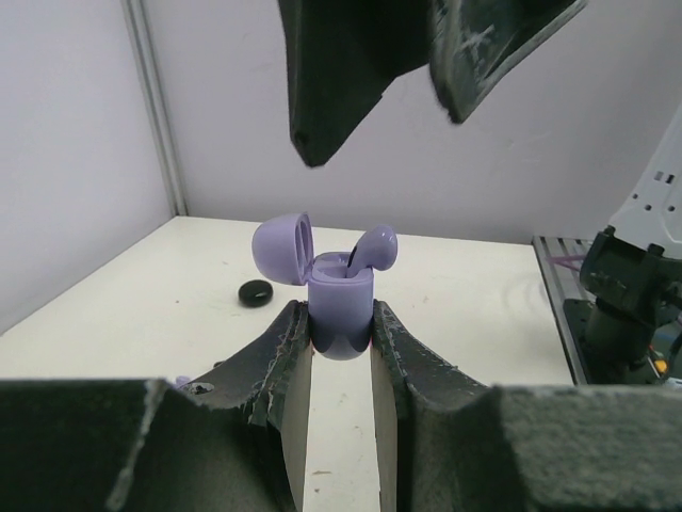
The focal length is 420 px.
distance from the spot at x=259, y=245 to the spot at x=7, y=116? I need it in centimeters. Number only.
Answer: 62.0
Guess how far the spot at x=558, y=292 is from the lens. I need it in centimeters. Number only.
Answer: 59.4
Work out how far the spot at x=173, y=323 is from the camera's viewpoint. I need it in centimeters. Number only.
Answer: 55.4
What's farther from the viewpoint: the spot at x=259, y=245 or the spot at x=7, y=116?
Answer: spot at x=7, y=116
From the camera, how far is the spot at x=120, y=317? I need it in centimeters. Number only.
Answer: 57.0
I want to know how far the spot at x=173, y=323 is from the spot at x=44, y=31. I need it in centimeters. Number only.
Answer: 45.3
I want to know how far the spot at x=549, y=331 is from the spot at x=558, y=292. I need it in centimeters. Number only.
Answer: 9.5
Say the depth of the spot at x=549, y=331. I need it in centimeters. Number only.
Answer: 52.4
